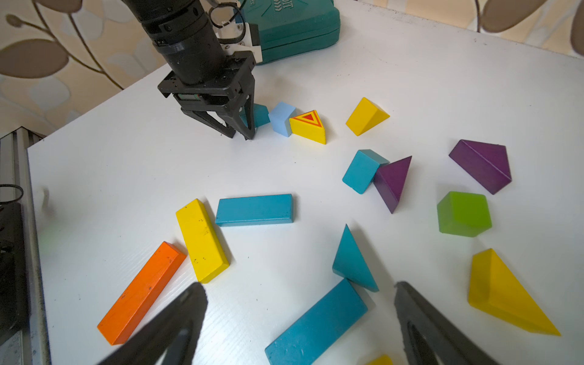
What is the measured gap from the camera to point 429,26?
386 mm

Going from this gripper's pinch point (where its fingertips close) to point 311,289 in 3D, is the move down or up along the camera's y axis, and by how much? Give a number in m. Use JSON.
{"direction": "down", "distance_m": 0.051}

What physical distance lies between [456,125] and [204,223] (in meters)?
0.339

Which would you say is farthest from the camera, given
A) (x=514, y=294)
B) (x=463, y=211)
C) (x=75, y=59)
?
(x=75, y=59)

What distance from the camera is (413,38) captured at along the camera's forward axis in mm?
375

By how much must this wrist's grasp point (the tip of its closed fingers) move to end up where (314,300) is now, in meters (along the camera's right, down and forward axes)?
(0.016, 0.058, 0.101)

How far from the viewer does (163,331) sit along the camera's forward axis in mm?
71

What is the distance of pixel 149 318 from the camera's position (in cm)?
21.2

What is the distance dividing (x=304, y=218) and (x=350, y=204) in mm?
55

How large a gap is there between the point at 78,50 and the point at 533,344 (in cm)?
78.4

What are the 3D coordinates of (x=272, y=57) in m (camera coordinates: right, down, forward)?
(-0.045, -0.216, 0.392)

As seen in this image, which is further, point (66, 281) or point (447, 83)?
point (447, 83)

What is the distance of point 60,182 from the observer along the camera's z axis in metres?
0.325

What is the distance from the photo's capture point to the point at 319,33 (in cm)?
37.4

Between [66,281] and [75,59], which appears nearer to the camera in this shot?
[66,281]

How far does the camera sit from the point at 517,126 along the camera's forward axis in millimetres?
255

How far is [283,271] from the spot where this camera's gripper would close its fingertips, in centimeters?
12.5

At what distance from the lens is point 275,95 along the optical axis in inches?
13.86

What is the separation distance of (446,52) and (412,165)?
23.3 cm

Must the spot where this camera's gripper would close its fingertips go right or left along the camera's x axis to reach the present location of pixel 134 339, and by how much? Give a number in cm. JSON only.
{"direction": "left", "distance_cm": 5.2}

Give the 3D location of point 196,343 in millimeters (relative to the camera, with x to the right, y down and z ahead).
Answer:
(-45, 69, 92)

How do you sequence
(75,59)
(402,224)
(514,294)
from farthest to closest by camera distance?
(75,59), (402,224), (514,294)

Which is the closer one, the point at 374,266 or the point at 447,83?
the point at 374,266

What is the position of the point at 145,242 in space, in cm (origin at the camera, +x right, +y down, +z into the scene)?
(-18.6, 7.3, 25.1)

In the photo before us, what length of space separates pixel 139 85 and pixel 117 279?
0.379 meters

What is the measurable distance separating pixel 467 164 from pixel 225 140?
31.7 cm

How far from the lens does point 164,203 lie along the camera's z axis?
0.275 meters
